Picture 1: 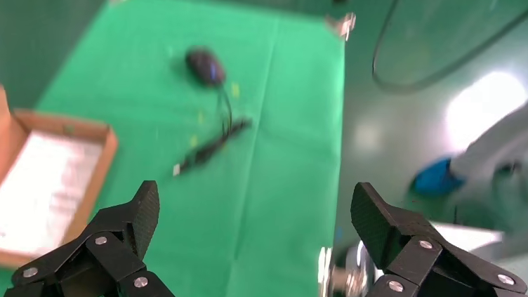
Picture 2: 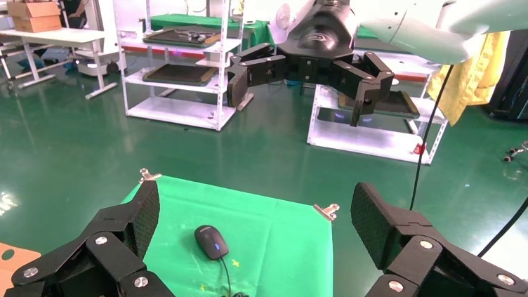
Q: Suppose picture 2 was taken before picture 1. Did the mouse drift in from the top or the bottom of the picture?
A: the bottom
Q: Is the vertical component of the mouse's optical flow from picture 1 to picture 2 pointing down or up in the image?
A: down
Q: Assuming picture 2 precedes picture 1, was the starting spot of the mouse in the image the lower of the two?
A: yes
